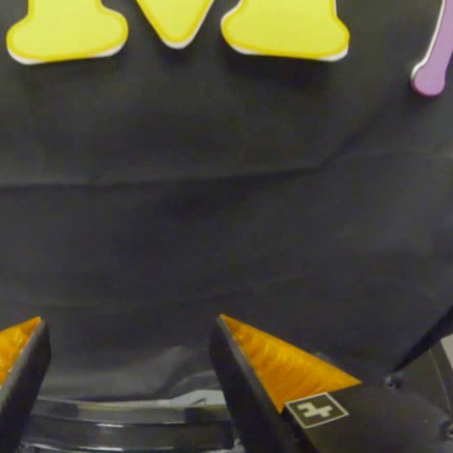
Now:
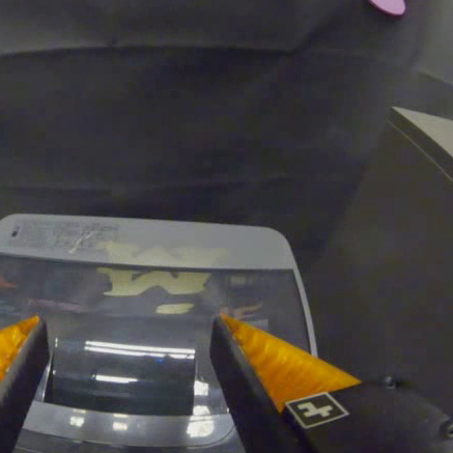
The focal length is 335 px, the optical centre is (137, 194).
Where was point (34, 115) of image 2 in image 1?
[7, 247]
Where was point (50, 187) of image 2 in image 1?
[34, 306]
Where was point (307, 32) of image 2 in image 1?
[339, 140]
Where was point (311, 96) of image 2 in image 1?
[331, 209]
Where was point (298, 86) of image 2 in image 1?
[318, 202]
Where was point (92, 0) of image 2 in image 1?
[63, 118]
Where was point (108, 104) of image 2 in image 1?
[92, 238]
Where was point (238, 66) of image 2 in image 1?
[253, 191]
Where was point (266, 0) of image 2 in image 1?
[297, 106]
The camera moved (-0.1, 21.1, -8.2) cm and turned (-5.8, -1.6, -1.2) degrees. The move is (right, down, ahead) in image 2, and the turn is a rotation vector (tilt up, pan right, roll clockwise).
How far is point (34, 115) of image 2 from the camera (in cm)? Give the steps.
In image 1: (7, 247)
Lens distortion: too large to triangulate
Depth ≈ 59.1 cm
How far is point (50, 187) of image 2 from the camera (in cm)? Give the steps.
In image 1: (34, 306)
Lens distortion: too large to triangulate
Depth ≈ 72.9 cm
